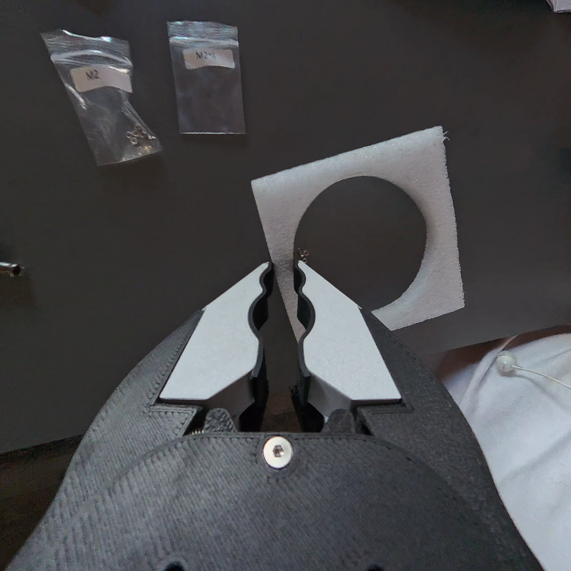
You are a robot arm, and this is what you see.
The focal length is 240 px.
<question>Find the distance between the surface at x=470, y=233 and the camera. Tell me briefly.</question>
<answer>Close to 193mm.</answer>
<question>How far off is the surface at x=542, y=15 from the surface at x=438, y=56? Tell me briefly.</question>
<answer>About 91mm.</answer>
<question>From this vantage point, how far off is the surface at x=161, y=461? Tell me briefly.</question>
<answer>About 49mm from the camera.</answer>
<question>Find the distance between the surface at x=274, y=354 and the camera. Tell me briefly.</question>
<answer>180mm or so.</answer>
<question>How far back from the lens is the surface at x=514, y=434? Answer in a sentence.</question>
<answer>It's 173mm away.</answer>
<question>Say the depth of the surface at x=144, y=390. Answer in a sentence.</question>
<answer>Its depth is about 67mm.</answer>
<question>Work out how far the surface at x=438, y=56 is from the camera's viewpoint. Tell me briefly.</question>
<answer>172mm.</answer>
